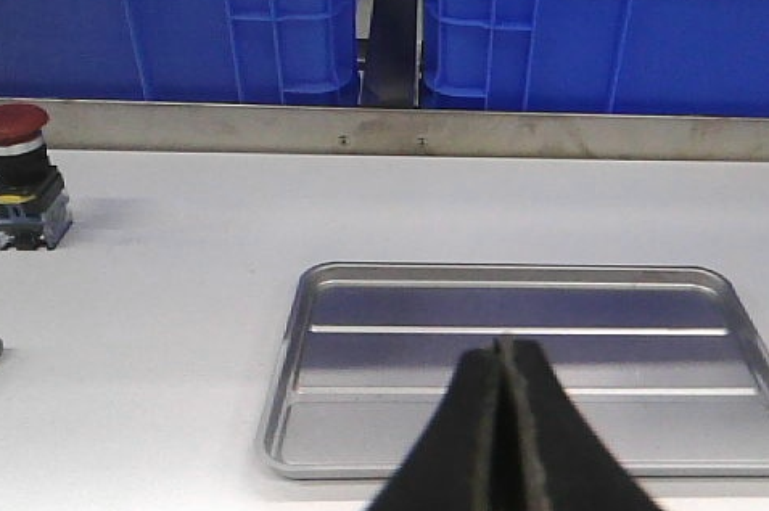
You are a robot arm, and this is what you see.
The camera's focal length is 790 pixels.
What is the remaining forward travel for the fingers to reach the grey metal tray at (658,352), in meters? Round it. 0.24 metres
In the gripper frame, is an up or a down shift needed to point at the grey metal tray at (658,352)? down
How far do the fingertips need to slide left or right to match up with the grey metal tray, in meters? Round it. 0.08 metres right
